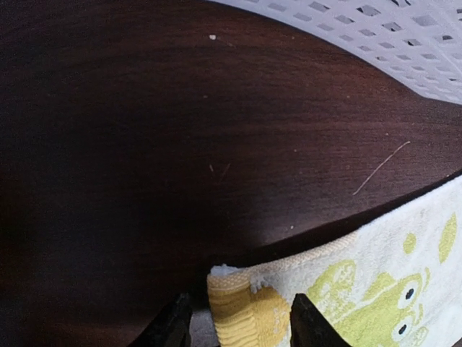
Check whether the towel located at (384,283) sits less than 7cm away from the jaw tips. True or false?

false

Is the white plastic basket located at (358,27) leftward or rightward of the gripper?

right

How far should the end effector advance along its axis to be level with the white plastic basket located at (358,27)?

2.8cm

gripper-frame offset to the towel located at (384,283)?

9.0cm right, 2.1cm down, 2.3cm forward

